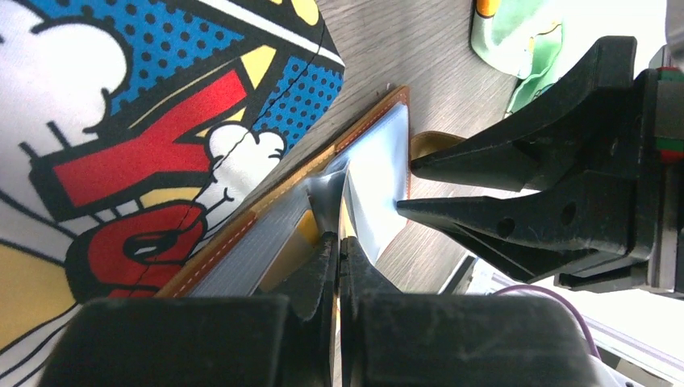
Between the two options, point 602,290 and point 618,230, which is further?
point 602,290

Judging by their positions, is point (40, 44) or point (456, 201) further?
point (456, 201)

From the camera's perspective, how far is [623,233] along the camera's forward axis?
0.10 metres

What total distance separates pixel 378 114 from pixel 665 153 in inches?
4.04

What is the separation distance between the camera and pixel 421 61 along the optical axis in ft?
0.60

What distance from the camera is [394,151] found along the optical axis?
18.1 cm

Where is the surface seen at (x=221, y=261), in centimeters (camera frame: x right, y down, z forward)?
(-3.9, 2.1, 11.2)

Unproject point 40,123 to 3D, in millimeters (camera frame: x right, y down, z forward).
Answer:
(-57, -14, 65)

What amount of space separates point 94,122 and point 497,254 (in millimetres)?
184

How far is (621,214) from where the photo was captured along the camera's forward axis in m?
0.10

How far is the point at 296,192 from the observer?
133 mm

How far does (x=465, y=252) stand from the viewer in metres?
0.46

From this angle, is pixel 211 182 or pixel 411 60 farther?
pixel 411 60

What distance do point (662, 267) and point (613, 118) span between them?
53mm

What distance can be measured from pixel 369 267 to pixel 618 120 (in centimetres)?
9.9

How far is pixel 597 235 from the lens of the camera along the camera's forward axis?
0.10 m

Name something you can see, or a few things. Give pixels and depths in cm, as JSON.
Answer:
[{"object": "holder", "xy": [373, 169], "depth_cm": 17.1}]

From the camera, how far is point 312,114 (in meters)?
0.11
